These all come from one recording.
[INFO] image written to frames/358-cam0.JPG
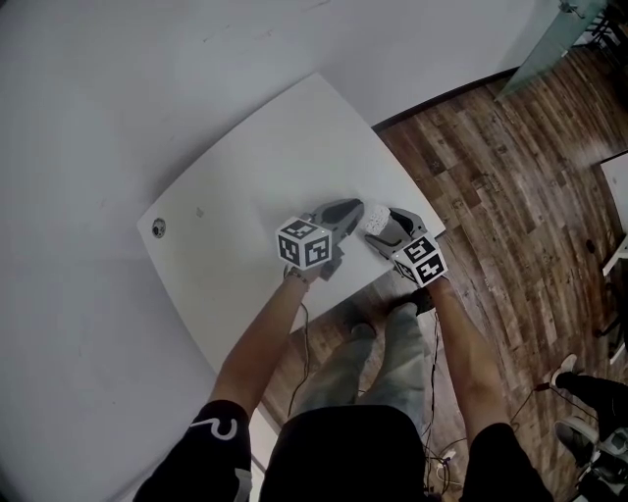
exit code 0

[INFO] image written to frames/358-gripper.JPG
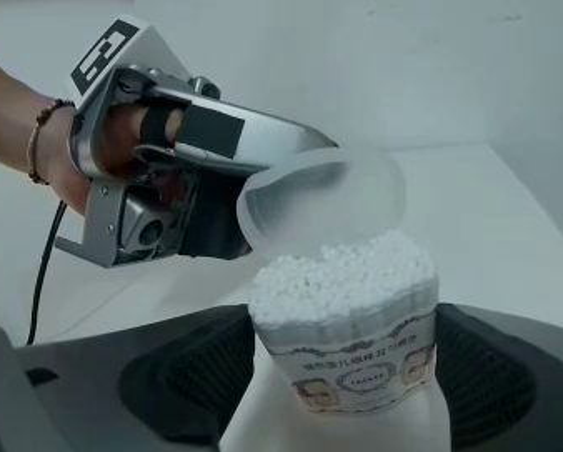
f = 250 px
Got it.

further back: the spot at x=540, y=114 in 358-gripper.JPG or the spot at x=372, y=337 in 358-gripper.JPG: spot at x=540, y=114 in 358-gripper.JPG
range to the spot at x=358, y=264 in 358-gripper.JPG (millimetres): 82
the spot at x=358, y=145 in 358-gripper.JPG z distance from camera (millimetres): 563
